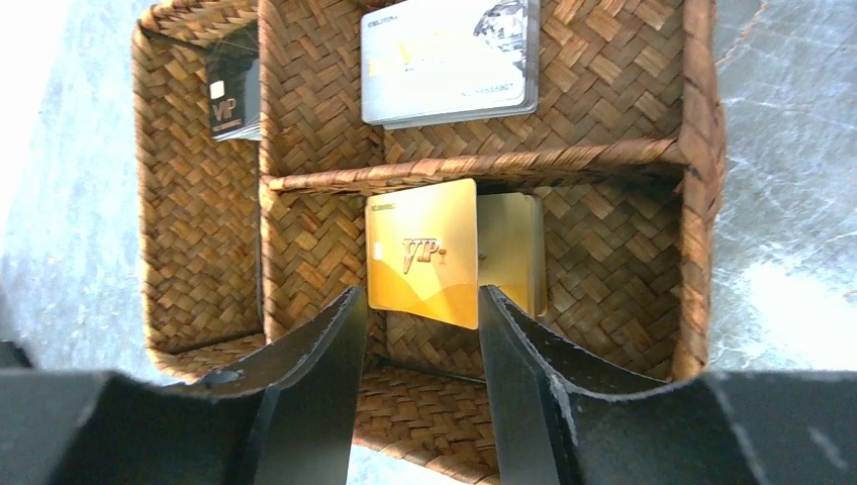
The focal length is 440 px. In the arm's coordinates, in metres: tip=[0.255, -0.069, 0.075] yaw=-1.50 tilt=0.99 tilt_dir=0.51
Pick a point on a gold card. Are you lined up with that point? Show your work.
Gold card: at (423, 253)
Spot straight below the gripper: (464, 285)
Offset right in the image ≈ -0.022 m
Offset up in the image ≈ 0.013 m
Image right, in the arm's axes = (cos(yaw), sin(yaw)) = (cos(-1.50), sin(-1.50)) = (0.071, -0.997)
Image up, in the arm's axes = (-sin(yaw), cos(yaw)) = (0.997, 0.071)
Move = offset right × image right + offset up × image up = -0.022 × (0.071, -0.997) + 0.013 × (0.997, 0.071) = (0.011, 0.023) m
New position = tip + move = (0.255, -0.069) + (0.011, 0.023) = (0.266, -0.046) m
Distance to move = √(0.011² + 0.023²) = 0.025 m
Lined up (within 0.02 m)? 0.025 ≥ 0.02, so no
